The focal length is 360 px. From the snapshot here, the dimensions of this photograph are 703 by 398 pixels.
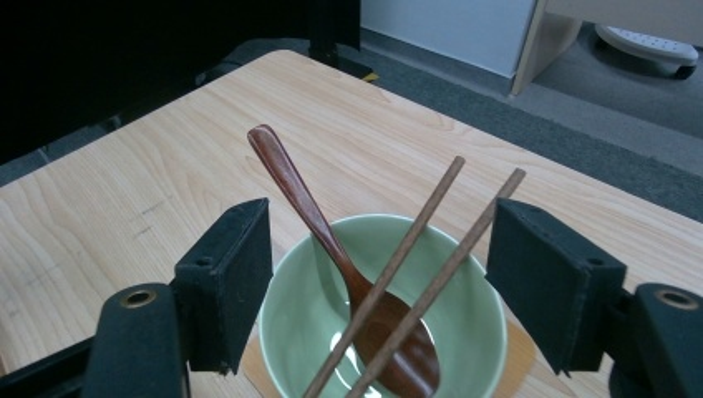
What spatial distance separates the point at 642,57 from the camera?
142.1 centimetres

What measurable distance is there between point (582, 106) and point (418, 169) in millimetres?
1327

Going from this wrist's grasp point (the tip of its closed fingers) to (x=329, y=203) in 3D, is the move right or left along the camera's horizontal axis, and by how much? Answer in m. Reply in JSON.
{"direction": "left", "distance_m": 0.028}

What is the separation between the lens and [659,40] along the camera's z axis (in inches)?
55.46

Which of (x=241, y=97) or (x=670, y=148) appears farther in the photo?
(x=670, y=148)

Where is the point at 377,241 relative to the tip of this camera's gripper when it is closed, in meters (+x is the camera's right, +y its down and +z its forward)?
(0.008, 0.020, 0.115)

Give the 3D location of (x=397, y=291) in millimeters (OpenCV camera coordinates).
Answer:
(31, 61, 239)

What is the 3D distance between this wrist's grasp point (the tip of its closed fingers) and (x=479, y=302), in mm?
109

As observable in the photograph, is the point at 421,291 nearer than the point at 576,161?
Yes

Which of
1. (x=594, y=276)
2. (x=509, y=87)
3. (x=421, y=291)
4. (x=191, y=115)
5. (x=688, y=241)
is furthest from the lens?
(x=509, y=87)

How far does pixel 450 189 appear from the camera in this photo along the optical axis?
32.3 centimetres

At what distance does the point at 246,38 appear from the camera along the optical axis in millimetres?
1551

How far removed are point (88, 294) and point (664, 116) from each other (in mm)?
1695

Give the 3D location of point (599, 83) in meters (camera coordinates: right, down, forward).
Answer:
(1.001, -0.462, 1.435)

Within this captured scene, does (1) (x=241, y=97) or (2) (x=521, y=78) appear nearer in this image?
(1) (x=241, y=97)

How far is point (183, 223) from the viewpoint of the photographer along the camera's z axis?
0.314m

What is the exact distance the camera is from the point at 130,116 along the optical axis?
1393 millimetres

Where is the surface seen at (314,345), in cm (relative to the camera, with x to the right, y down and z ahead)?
(-2.2, 9.1, 22.2)

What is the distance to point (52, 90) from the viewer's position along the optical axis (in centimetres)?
114.8

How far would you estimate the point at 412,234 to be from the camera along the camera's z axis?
8.09 inches

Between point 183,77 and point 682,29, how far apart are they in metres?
1.661

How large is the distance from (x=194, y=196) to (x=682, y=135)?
1.549m

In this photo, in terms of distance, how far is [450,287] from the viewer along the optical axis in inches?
8.34

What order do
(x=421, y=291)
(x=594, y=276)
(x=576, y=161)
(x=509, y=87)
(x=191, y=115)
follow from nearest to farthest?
(x=594, y=276), (x=421, y=291), (x=191, y=115), (x=576, y=161), (x=509, y=87)

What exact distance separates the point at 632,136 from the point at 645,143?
44mm

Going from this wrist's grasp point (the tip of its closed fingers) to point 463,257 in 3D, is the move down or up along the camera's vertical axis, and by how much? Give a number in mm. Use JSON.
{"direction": "down", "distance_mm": 25}

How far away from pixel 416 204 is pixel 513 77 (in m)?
1.299
